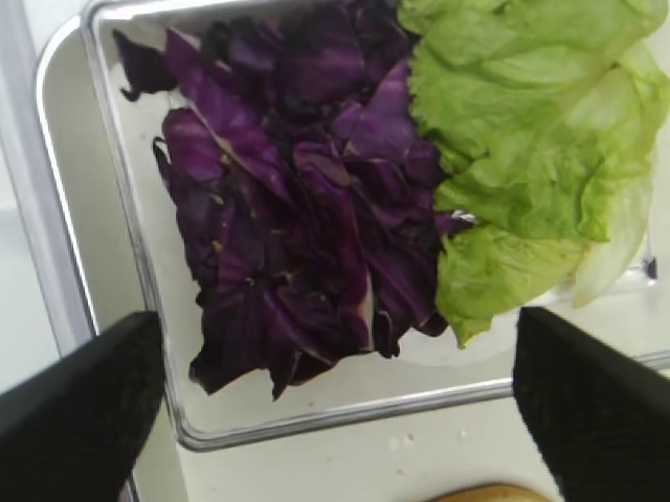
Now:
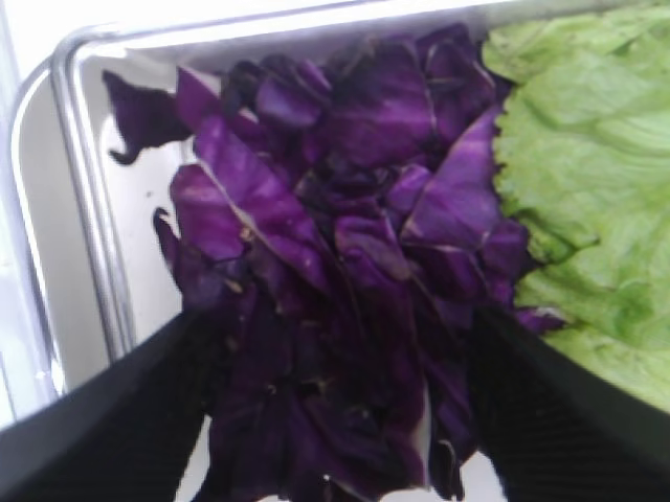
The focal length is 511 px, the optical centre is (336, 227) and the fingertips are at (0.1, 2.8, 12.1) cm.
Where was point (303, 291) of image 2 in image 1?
[271, 201]
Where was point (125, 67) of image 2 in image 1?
[129, 28]
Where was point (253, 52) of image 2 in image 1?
[225, 15]
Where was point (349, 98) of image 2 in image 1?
[298, 48]
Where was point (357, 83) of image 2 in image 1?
[303, 35]
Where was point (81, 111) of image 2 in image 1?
[100, 58]
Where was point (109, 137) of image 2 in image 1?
[119, 79]
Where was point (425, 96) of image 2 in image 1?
[355, 46]
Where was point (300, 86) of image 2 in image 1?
[261, 39]
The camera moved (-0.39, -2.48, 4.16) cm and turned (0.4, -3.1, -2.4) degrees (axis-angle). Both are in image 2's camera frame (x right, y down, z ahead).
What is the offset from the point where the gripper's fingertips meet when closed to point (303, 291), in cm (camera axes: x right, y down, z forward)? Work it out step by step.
Same point in image 1: (271, 201)
Lens distortion: small
Corrected for the turn = (271, 201) rotated by (-0.4, 3.1, 2.4) degrees = (300, 203)
Disparity in y = 203 - 291 = -88 px
Pixels from centre = 203 - 227 = -24 px
Depth = (focal length · move down - pixels from centre · move ahead) / disparity = (511 · (-2.48) - (-24) · 4.16) / (-88) = (-1267.28 - (-99.84)) / (-88) = -1167.44 / (-88) = 13.3 cm
Right of the camera = (x - centre x) · depth / focal length = (303 - 336) · 13.3 / 511 = -0.9 cm
Down from the camera = (y - centre y) · depth / focal length = (291 - 227) · 13.3 / 511 = 1.7 cm
Offset = (right, down, depth) - fingertips = (-0.9, 1.7, 13.3) - (0.1, 2.8, 12.1) = (-1.0, -1.1, 1.2) cm
Between the fingers? no
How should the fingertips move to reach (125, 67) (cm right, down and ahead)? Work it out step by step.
Same point in image 1: (129, 28)
Lens distortion: small
Corrected for the turn = (129, 28) rotated by (-0.4, 3.1, 2.4) degrees = (169, 28)
Disparity in x = 169 - 125 = 44 px
Pixels from centre = 169 - 336 = -167 px
Depth = (focal length · move right - pixels from centre · move ahead) / disparity = (511 · (-0.39) - (-167) · 4.16) / 44 = (-199.29 - (-694.72)) / 44 = 495.43 / 44 = 11.3 cm
Right of the camera = (x - centre x) · depth / focal length = (125 - 336) · 11.3 / 511 = -4.7 cm
Down from the camera = (y - centre y) · depth / focal length = (67 - 227) · 11.3 / 511 = -3.5 cm
Offset = (right, down, depth) - fingertips = (-4.7, -3.5, 11.3) - (0.1, 2.8, 12.1) = (-4.8, -6.3, -0.8) cm
Between the fingers? no
